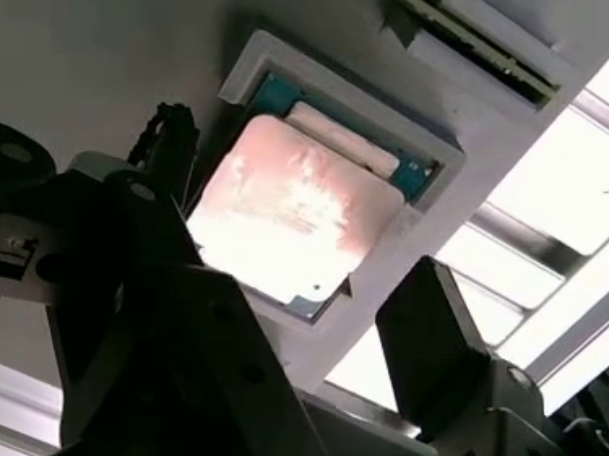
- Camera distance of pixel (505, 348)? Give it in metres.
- About 0.209 m.
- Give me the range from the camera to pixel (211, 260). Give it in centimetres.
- The depth is 16.3 cm.
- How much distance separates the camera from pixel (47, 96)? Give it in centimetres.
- Estimated at 15.4 cm.
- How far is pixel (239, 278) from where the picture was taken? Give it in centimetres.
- Roughly 16.6 cm from the viewpoint.
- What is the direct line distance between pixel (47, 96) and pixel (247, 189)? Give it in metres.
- ~0.054 m
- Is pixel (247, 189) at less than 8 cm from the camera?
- nope
